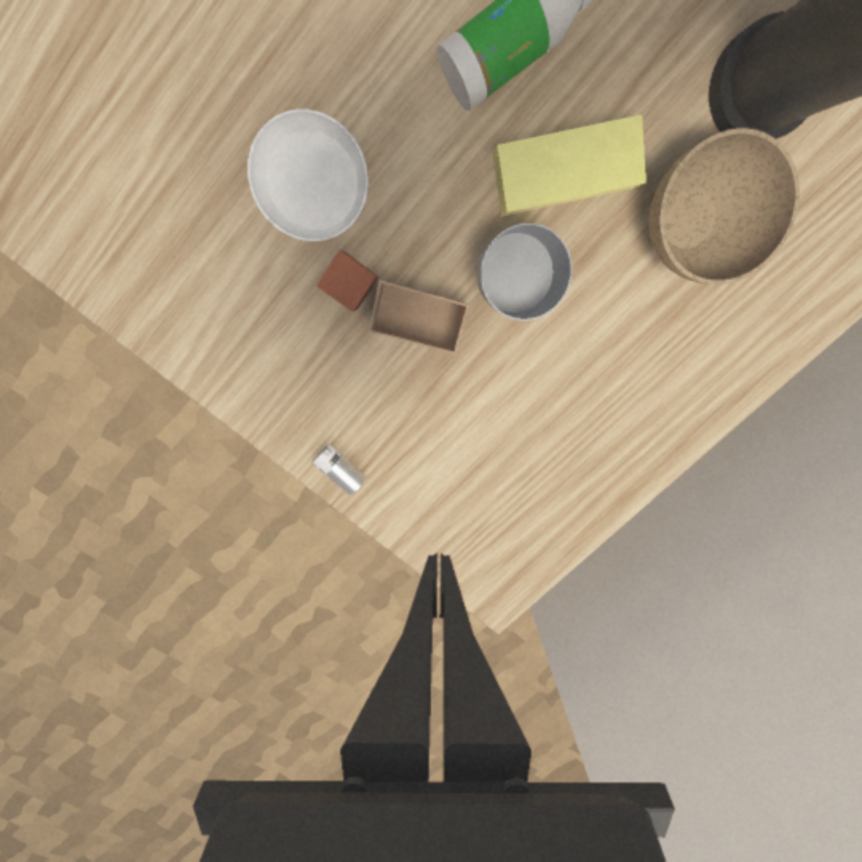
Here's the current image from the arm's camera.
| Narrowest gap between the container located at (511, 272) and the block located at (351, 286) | 8.7 cm |
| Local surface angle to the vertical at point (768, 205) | 18° |
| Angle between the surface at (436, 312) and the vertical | 90° |
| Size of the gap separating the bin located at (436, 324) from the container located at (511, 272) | 1.5 cm |
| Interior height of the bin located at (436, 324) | 4.3 cm |
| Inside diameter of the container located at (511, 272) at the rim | 7.4 cm |
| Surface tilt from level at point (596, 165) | 0° |
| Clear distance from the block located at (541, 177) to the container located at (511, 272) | 1.3 cm |
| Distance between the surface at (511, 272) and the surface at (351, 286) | 14.6 cm |
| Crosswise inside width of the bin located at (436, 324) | 4.0 cm |
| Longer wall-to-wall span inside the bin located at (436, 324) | 7.4 cm |
